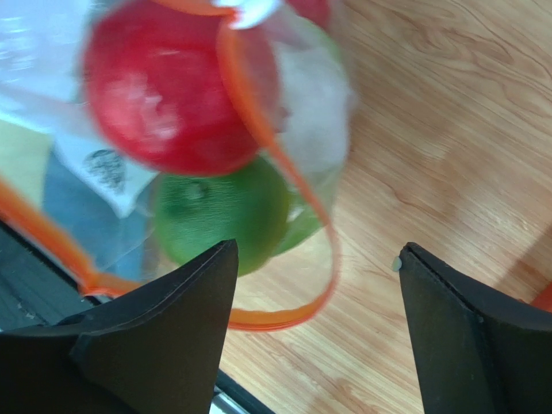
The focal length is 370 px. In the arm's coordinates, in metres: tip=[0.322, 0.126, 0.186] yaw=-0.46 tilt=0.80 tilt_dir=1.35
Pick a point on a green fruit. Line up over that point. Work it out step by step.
Green fruit: at (221, 211)
Going straight down, the gripper lands at: (366, 204)
Offset right in the picture: about -0.057 m
Offset up in the picture: about 0.010 m
Picture right, in the arm's axes = (cos(yaw), sin(yaw)) = (cos(-0.46), sin(-0.46)) = (0.896, -0.444)
Picture up, in the arm's axes = (-sin(yaw), cos(yaw)) = (0.444, 0.896)
Move = offset right * picture right + offset up * picture up = -0.057 * (0.896, -0.444) + 0.010 * (0.444, 0.896) = (-0.047, 0.034) m
New position = tip + move = (0.322, 0.126) + (-0.047, 0.034) = (0.275, 0.160) m
Distance to move = sqrt((-0.047)^2 + 0.034^2) = 0.058 m
Lined up to begin with (within 0.02 m)? 0.058 >= 0.02, so no
